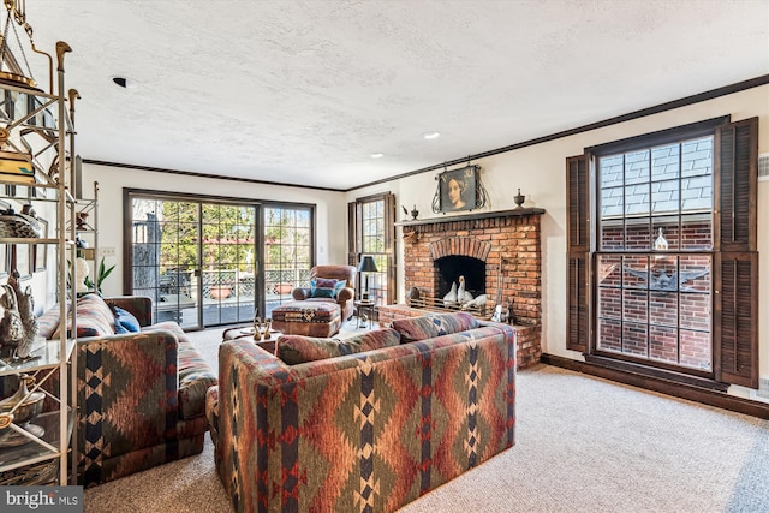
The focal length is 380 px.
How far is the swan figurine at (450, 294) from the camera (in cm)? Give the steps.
Edge pixels: (452, 282), (450, 306)
True size ~ 31.5 cm
Size in pixels = sqrt((452 - 450)**2 + (306 - 282)**2) = 24 px
Depth = focal length * true size / size in pixels = 380 * 31.5 / 24 = 498.8 cm
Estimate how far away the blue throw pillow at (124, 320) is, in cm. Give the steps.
Edge pixels: (114, 327), (140, 327)
True size ~ 20.9 cm
Size in pixels = 140 - 114 = 26 px
Depth = focal length * true size / size in pixels = 380 * 20.9 / 26 = 305.5 cm
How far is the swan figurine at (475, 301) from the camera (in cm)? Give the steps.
Edge pixels: (462, 308), (486, 298)
True size ~ 32.3 cm
Size in pixels = sqrt((486 - 462)**2 + (308 - 298)**2) = 26 px
Depth = focal length * true size / size in pixels = 380 * 32.3 / 26 = 472.1 cm
